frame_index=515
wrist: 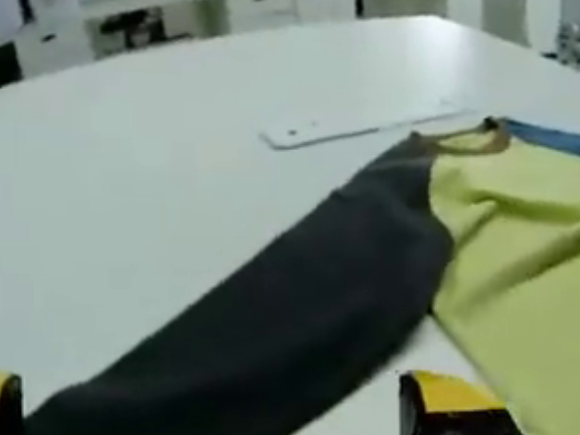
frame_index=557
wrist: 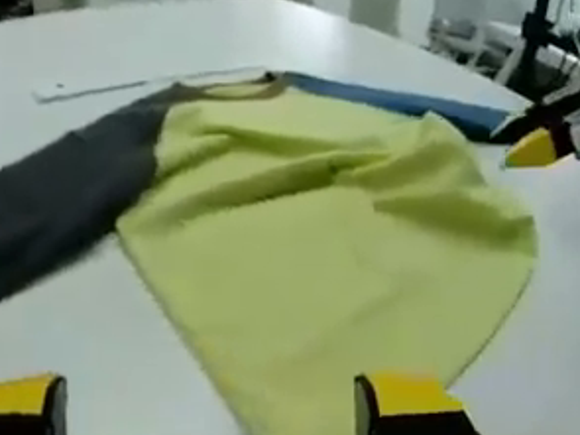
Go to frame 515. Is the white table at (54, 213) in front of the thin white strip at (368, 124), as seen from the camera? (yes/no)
yes
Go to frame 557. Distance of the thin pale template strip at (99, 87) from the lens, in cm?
Around 41.6 centimetres.
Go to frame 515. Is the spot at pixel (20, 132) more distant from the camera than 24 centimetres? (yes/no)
yes
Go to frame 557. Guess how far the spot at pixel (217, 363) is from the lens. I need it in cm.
I'd say 18.1 centimetres.
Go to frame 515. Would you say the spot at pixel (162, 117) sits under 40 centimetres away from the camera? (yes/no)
no
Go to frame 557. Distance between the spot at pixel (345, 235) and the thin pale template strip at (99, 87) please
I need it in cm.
~32.7 centimetres
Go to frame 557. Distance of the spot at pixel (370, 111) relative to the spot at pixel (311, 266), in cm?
About 26.1 centimetres.
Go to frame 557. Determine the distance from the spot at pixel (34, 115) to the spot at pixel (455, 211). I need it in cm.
It's about 39.2 centimetres.
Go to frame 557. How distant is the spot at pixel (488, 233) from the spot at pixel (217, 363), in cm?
That's roughly 21.0 centimetres.
